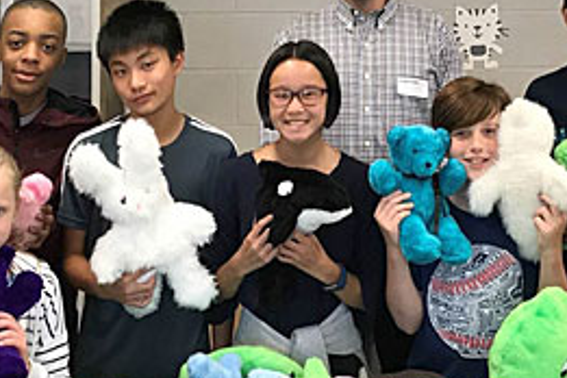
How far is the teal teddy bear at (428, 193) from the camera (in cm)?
279.7
